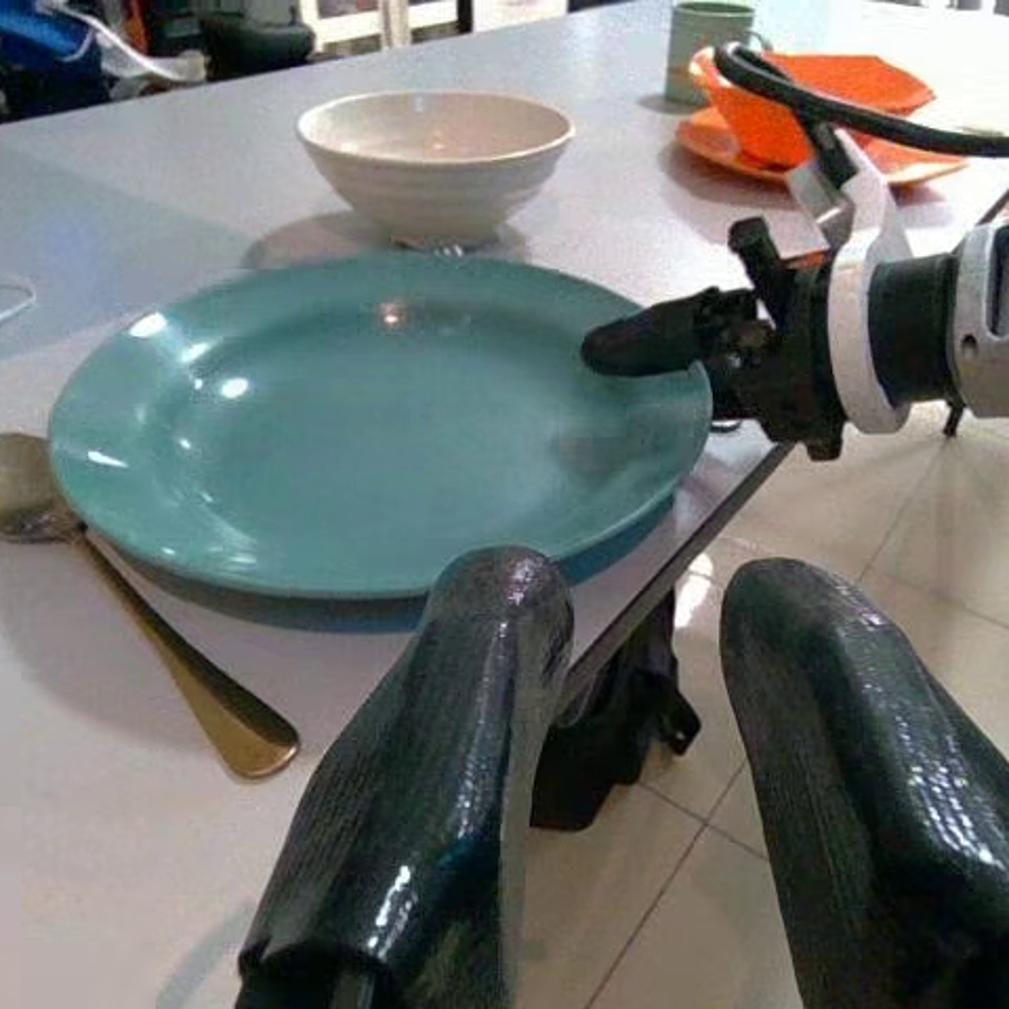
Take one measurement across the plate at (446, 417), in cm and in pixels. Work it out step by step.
Real span ≈ 21.2 cm
Endpoints: (56, 472), (706, 382)
Span in pixels = √((706 - 56)² + (472 - 382)²) = 656 px
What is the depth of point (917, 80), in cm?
59.8
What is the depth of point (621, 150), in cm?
60.9
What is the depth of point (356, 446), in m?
0.314
